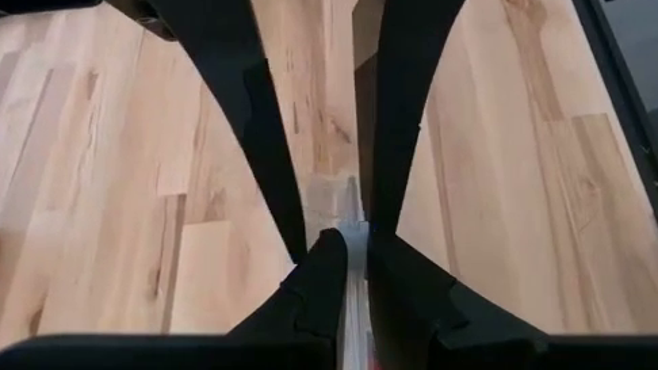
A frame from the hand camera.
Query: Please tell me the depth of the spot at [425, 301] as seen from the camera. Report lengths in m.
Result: 0.069 meters
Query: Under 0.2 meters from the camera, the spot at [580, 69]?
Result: No
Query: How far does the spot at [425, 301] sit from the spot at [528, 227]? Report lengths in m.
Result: 0.289 meters
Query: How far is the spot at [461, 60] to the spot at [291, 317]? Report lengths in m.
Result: 0.386 meters
